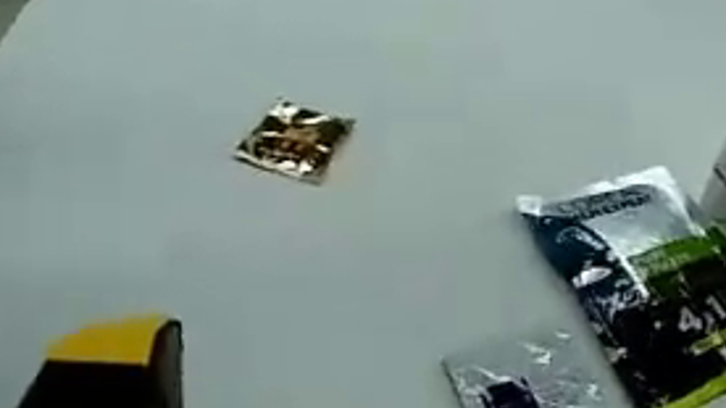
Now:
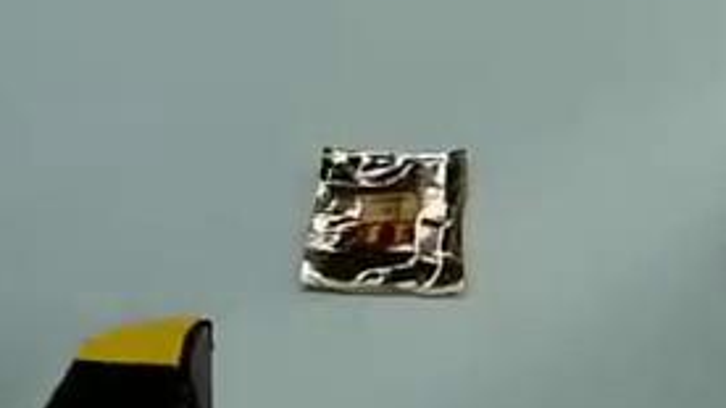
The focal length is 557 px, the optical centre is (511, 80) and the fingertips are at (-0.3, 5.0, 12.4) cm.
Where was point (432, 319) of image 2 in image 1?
[295, 190]
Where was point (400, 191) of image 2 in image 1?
[310, 129]
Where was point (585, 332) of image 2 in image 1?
[379, 225]
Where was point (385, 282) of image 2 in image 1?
[278, 167]
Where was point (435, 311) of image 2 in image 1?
[300, 189]
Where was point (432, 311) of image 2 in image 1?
[298, 189]
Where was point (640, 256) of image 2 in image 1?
[436, 200]
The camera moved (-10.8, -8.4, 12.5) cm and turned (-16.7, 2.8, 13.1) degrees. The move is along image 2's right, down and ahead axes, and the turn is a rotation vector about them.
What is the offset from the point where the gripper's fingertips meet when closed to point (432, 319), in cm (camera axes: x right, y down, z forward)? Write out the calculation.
Same point in image 1: (295, 190)
Lens distortion: significant, but it mostly cancels in the depth
Without the rotation = (295, 190) rotated by (16.7, -2.8, -13.1) degrees = (282, 77)
Disparity in y = 77 - 319 = -242 px
Pixels from centre = 77 - 80 = -3 px
Depth = (focal length · move down - pixels from centre · move ahead) / disparity = (557 · (-8.4) - (-3) · 12.5) / (-242) = (-4678.8 - (-37.5)) / (-242) = -4641.3 / (-242) = 19.2 cm
Right of the camera ≈ -2.9 cm
Down from the camera ≈ 8.9 cm
Offset = (right, down, depth) - fingertips = (-2.9, 8.9, 19.2) - (-0.3, 5.0, 12.4) = (-2.6, 3.9, 6.8) cm
Between the fingers? no
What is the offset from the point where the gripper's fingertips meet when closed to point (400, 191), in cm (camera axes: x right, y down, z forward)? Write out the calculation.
Same point in image 1: (310, 129)
Lens distortion: small
Without the rotation = (310, 129) rotated by (16.7, -2.8, -13.1) degrees = (276, 15)
Disparity in y = 15 - 191 = -176 px
Pixels from centre = 15 - 80 = -65 px
Depth = (focal length · move down - pixels from centre · move ahead) / disparity = (557 · (-8.4) - (-65) · 12.5) / (-176) = (-4678.8 - (-812.5)) / (-176) = -3866.3 / (-176) = 22.0 cm
Right of the camera ≈ -4.5 cm
Down from the camera ≈ 4.5 cm
Offset = (right, down, depth) - fingertips = (-4.5, 4.5, 22.0) - (-0.3, 5.0, 12.4) = (-4.2, -0.5, 9.6) cm
Between the fingers? no
